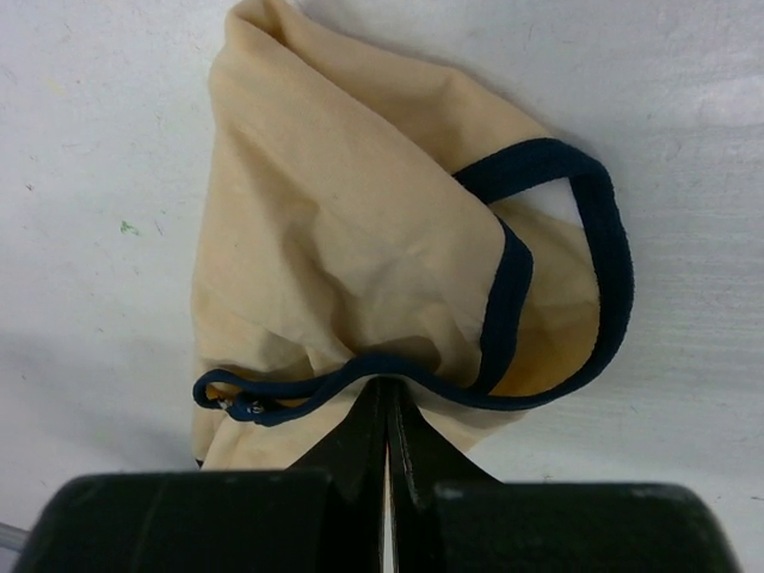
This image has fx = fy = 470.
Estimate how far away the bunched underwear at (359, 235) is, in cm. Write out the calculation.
True size ≈ 10.4 cm
Opposite edges: (201, 235), (624, 235)
Size in the image = 624 − 201 = 423 px
Depth = focal length × true size / size in the image = 470 × 10.4 / 423 = 11.6 cm
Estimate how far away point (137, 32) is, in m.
0.098
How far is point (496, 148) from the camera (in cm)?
9.1
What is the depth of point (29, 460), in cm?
34.3
